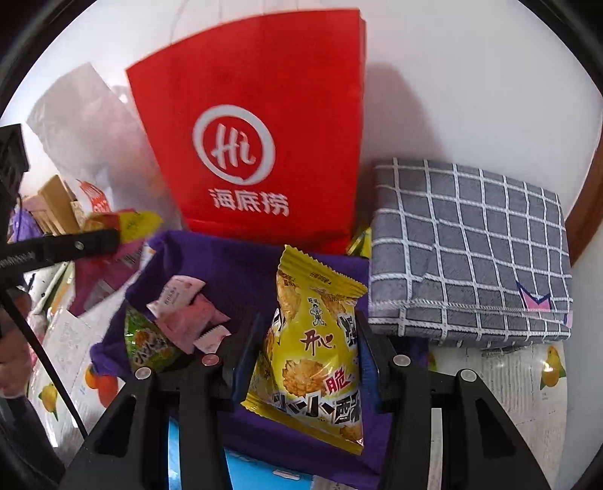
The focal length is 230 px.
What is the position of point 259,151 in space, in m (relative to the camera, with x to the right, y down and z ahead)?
(-0.041, -0.091, 0.185)

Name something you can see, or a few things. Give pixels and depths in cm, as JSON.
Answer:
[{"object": "yellow crisp snack pack", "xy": [316, 354], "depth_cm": 8.5}]

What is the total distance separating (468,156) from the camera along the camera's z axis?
0.247 m

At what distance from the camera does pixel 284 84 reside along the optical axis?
0.443 feet

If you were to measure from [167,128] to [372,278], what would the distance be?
0.255 metres

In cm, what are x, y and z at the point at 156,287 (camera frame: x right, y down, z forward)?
(-19.8, 4.1, 25.9)

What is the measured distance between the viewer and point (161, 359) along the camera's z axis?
0.609ft

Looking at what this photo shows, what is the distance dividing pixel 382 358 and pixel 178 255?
29.6cm

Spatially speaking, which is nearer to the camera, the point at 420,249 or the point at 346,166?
the point at 346,166

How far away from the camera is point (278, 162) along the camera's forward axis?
0.191 meters

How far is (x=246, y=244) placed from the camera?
0.883 ft

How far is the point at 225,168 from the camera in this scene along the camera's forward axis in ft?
0.679

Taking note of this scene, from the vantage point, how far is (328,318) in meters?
0.095

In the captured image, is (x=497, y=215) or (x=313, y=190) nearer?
(x=313, y=190)

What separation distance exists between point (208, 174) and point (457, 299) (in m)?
0.280

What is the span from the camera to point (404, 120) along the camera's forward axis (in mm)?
244

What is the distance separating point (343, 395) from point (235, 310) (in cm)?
19.3

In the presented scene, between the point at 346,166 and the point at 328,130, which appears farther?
the point at 346,166
